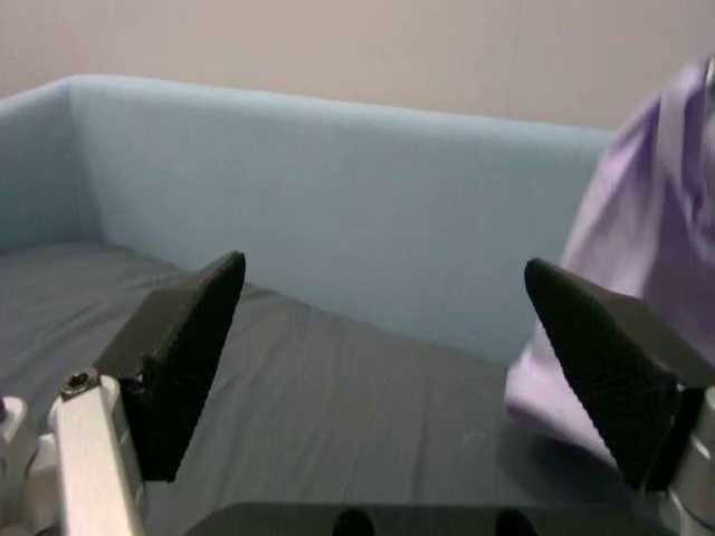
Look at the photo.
### Going by depth from the camera, is the point at (558, 44) the nearer one relative to the point at (397, 446)?
No

### Could you figure out which of the point at (441, 455) and the point at (445, 179) is farther away?
The point at (445, 179)

### does the point at (333, 139) sit closer to the lens than the point at (559, 233) does
No

### How much distance separates the camera from the point at (573, 121), in millimeters?
Around 784 mm

